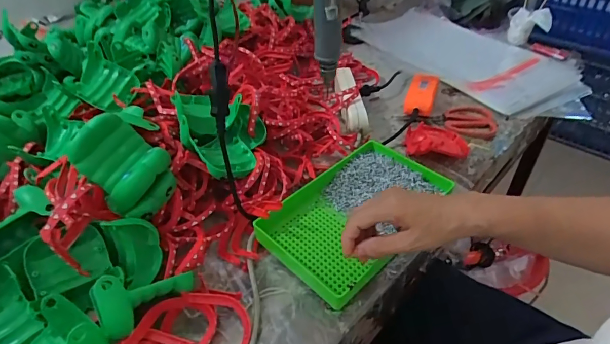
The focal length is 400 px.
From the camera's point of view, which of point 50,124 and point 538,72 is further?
point 538,72

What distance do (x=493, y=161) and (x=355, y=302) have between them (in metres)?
0.337

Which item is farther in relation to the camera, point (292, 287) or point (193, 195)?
point (193, 195)

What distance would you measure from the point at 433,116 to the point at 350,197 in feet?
0.812

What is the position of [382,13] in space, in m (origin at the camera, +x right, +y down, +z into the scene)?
(0.183, -0.372, 0.944)

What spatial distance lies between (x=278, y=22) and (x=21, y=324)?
0.630m

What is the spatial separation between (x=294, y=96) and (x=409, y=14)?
44.6 centimetres

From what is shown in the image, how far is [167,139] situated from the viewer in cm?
53.2

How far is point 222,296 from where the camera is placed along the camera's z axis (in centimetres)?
44.1

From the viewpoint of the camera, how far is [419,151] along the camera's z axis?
613 millimetres

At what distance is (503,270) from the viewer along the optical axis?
0.953 metres

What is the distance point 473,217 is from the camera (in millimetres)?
394

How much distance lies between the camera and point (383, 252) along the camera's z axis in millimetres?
401

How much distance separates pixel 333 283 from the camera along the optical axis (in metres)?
0.461

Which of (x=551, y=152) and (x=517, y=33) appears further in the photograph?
(x=551, y=152)

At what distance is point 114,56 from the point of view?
76.1cm

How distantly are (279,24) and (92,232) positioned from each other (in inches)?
20.29

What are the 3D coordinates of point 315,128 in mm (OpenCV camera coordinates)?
(17, -70, 650)

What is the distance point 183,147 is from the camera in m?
0.527

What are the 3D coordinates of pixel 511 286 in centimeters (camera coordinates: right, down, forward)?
(48.1, 26.8, 93.7)

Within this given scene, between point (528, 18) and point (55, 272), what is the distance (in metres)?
0.936

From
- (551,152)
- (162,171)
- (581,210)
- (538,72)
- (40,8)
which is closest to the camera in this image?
(581,210)

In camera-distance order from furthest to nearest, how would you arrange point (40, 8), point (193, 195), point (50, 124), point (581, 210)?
point (40, 8) > point (50, 124) > point (193, 195) > point (581, 210)
